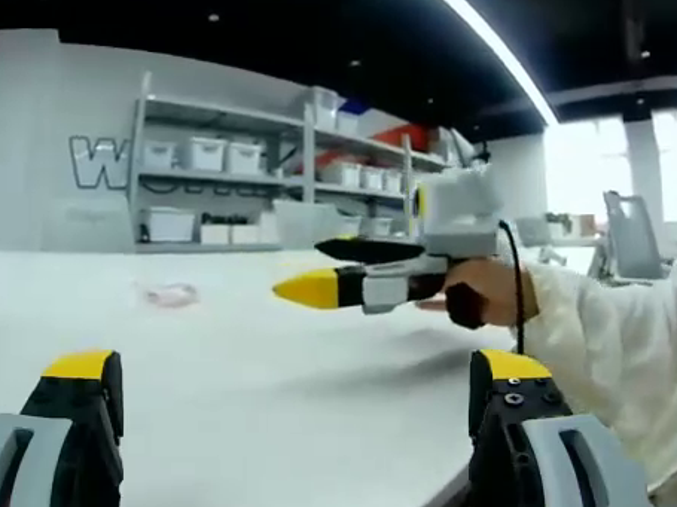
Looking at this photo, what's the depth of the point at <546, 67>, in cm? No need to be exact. 286 cm
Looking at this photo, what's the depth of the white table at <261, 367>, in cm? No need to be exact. 26 cm
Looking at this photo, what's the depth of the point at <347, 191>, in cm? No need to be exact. 294 cm
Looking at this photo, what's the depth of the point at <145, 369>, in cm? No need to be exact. 21 cm
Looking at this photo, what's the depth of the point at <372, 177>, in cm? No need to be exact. 316 cm
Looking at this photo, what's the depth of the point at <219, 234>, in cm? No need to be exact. 228 cm
